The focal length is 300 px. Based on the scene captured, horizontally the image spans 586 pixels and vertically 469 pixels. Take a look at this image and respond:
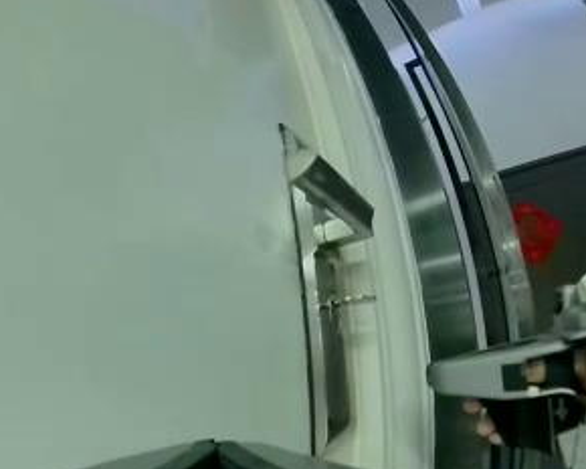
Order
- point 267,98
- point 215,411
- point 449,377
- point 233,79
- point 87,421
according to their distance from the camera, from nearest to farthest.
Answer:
point 87,421 < point 215,411 < point 449,377 < point 233,79 < point 267,98

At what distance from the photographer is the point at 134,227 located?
153 millimetres

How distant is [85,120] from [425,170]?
67.2 centimetres

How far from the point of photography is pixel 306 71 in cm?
47.9

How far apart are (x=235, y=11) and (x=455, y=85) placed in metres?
0.621

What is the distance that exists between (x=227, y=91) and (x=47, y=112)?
7.06 inches

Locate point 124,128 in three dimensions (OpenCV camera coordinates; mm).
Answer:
(-100, -70, 168)

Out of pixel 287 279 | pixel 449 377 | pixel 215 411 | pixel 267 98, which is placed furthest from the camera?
pixel 267 98

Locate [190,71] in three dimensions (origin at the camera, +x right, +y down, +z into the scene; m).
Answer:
(-0.081, -0.144, 0.243)

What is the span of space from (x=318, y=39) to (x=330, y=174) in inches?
17.21

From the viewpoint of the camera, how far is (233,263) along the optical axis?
8.33 inches

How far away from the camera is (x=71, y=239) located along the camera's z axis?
0.121 metres

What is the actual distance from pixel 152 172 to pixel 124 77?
0.245ft

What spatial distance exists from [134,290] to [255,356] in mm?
102

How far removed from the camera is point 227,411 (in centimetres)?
16.5

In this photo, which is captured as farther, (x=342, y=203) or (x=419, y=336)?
(x=419, y=336)

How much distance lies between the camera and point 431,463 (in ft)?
1.065

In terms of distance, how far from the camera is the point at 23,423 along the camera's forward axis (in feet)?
0.246

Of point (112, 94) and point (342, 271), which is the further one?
point (342, 271)

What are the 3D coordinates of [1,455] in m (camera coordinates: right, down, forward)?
(-0.109, 0.083, 0.062)

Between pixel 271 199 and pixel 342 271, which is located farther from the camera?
pixel 342 271

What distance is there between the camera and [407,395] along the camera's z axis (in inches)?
12.91

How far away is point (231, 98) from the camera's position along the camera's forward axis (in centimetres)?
28.1
